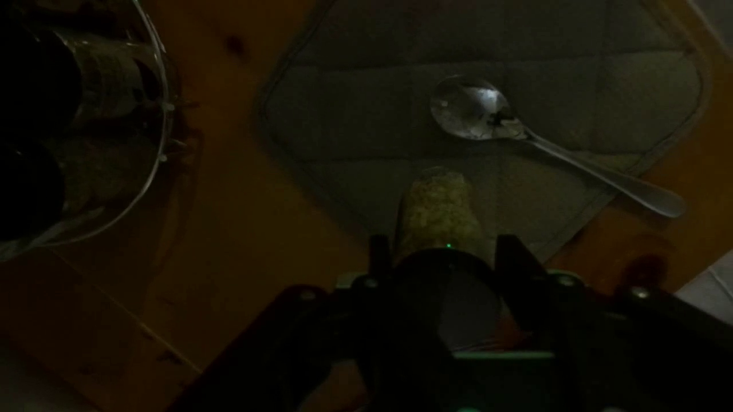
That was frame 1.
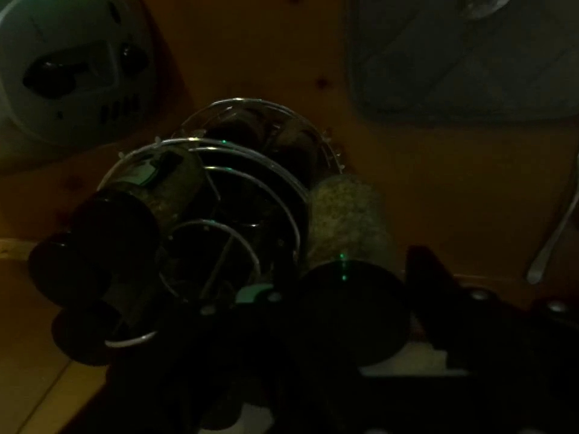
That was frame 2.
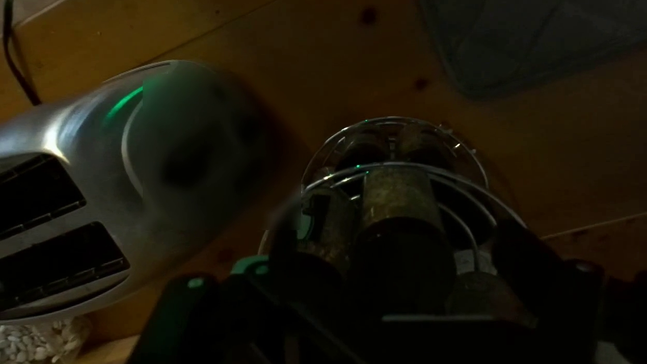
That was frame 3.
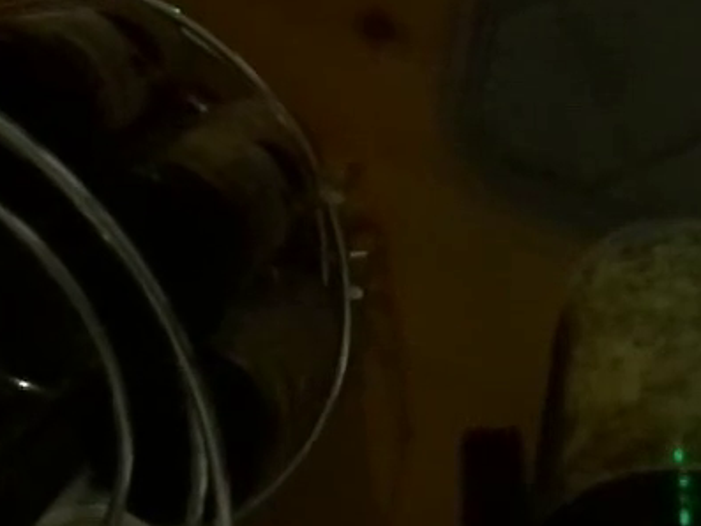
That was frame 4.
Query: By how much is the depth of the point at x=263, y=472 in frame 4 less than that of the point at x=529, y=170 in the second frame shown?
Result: 9.7 centimeters
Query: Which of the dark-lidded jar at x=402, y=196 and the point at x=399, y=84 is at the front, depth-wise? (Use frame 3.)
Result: the dark-lidded jar at x=402, y=196
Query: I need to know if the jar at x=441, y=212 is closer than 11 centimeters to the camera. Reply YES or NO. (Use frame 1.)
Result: NO
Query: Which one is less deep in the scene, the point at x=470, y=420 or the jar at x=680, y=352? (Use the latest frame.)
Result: the jar at x=680, y=352
